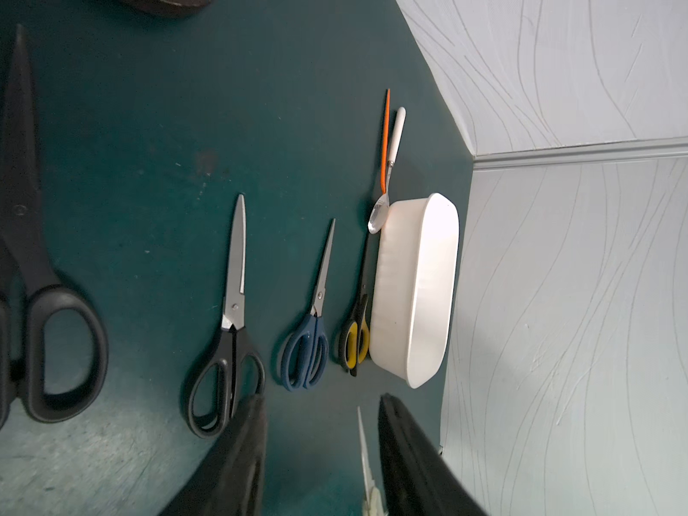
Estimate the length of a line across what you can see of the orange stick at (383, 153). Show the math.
Real span ≈ 12.7 cm
Edges: (382, 192), (387, 89)
Span in the image = √((387 - 382)² + (192 - 89)²) = 103 px
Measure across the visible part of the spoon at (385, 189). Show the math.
Real span ≈ 16.3 cm
Edges: (374, 233), (405, 114)
Span in the image = √((405 - 374)² + (233 - 114)²) = 123 px
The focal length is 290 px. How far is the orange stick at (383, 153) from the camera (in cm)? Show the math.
Depth = focal length × real span / span in the image = 290 × 12.7 / 103 = 35.8 cm
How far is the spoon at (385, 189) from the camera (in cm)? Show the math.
Depth = focal length × real span / span in the image = 290 × 16.3 / 123 = 38.4 cm
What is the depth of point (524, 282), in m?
0.695
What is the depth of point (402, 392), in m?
0.508
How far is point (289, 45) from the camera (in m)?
0.248
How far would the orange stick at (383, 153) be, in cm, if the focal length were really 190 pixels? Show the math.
Depth = focal length × real span / span in the image = 190 × 12.7 / 103 = 23.4 cm
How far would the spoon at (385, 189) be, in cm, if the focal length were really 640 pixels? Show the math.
Depth = focal length × real span / span in the image = 640 × 16.3 / 123 = 84.8 cm
